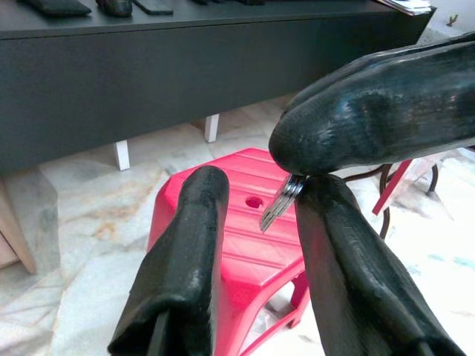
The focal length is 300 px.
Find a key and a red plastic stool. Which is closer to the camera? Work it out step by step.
Key: pixel (284, 196), depth ≈ 9.2 cm
Red plastic stool: pixel (261, 262), depth ≈ 45.1 cm
Compare the depths: 9.2 < 45.1
Answer: key
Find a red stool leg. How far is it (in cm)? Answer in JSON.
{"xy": [300, 297], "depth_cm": 73.2}
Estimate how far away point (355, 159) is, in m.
0.078
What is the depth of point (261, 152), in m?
0.652
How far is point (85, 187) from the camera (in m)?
1.034
